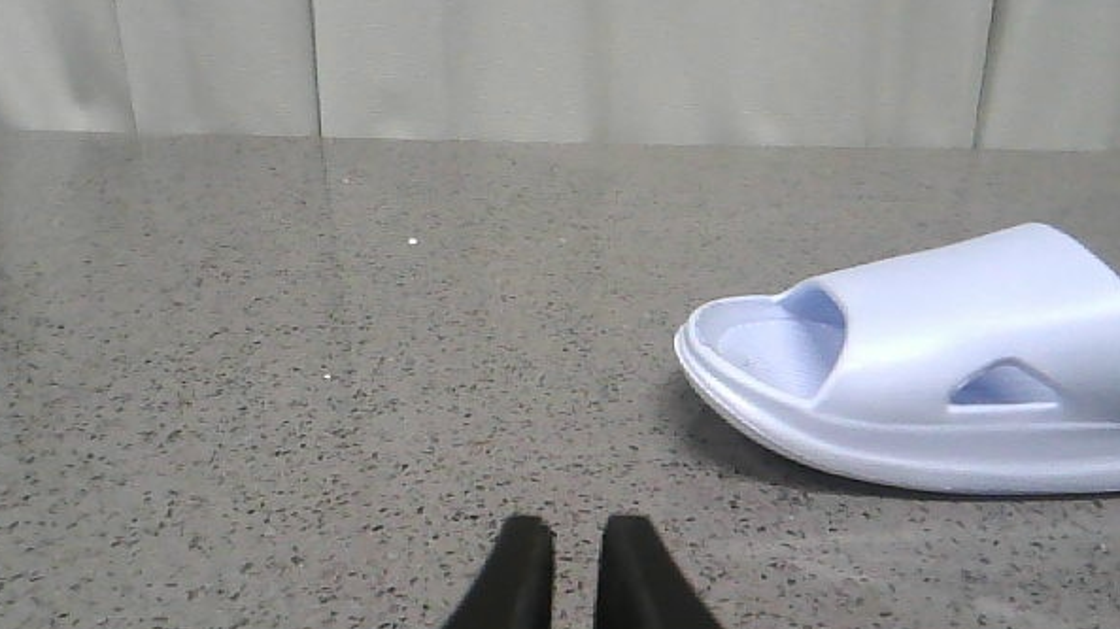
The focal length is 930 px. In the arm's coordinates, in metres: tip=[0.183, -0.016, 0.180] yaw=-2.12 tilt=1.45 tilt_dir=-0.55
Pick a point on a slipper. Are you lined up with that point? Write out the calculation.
Slipper: at (996, 363)
Going straight down, the gripper lands: below the image
Offset right in the image ≈ 0.119 m
Offset up in the image ≈ 0.136 m
Image right, in the arm's axes = (cos(yaw), sin(yaw)) = (cos(-2.12), sin(-2.12)) = (-0.522, -0.853)
Image up, in the arm's axes = (-sin(yaw), cos(yaw)) = (0.853, -0.522)
Move = offset right × image right + offset up × image up = 0.119 × (-0.522, -0.853) + 0.136 × (0.853, -0.522) = (0.054, -0.172) m
Goal = tip + move = (0.183, -0.016) + (0.054, -0.172) = (0.237, -0.188) m
Distance to move = √(0.054² + (-0.172)²) = 0.180 m
Lined up (within 0.02 m)? 0.180 ≥ 0.02, so no
